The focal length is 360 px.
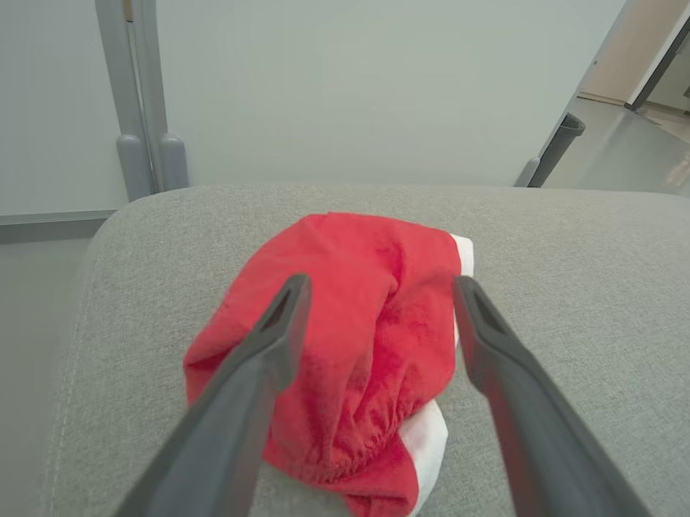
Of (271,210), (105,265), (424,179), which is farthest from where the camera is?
(424,179)

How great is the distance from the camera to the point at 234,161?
73.1 cm

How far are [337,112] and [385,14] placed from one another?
0.19 meters

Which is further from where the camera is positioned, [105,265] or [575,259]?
[575,259]

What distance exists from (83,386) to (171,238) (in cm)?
13.4

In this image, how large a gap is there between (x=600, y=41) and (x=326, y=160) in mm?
724

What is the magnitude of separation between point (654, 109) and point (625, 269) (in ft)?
14.04

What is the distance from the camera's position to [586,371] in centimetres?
26.9

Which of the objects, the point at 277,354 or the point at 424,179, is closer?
the point at 277,354

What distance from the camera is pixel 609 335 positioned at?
30.5 centimetres

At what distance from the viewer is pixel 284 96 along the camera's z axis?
2.210ft

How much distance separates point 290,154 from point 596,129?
2.77 metres

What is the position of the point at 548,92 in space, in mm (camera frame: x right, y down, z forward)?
(519, -425, 865)

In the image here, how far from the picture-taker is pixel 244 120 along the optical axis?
682 millimetres

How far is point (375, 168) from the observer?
0.85 m

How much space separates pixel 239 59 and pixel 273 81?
0.221 feet

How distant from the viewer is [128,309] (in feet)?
0.87

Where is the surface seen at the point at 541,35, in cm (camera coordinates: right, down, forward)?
(43.7, -49.8, 74.8)

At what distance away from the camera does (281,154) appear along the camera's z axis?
75.4 cm

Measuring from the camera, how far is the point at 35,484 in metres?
0.20

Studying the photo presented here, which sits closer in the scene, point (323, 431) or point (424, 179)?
point (323, 431)

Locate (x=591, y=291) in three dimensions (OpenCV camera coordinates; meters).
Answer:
(0.255, 0.034, 0.350)

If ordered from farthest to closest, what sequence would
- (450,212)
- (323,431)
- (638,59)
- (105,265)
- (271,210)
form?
(638,59)
(450,212)
(271,210)
(105,265)
(323,431)
